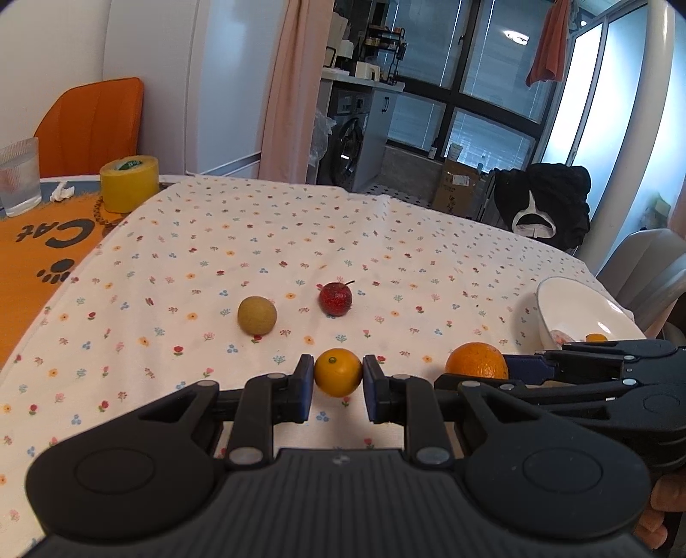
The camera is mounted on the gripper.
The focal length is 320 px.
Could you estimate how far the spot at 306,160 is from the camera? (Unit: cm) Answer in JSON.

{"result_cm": 120.9}

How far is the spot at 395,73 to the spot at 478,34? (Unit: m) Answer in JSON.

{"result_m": 0.826}

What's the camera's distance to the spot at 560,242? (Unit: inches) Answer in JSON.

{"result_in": 39.0}

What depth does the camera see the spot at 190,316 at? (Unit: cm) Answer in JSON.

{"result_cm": 21.2}

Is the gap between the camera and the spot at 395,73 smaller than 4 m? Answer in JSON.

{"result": true}

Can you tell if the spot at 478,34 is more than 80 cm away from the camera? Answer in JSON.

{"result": true}

